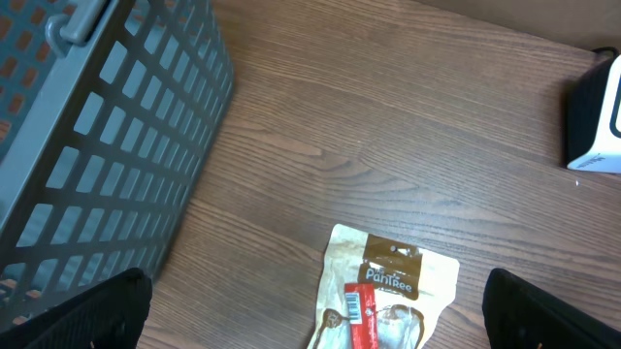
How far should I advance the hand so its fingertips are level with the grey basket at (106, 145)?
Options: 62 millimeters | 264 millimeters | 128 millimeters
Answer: 128 millimeters
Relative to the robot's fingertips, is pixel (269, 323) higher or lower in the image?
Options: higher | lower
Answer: lower
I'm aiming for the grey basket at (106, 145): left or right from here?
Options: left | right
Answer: left
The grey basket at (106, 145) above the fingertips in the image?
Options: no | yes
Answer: yes
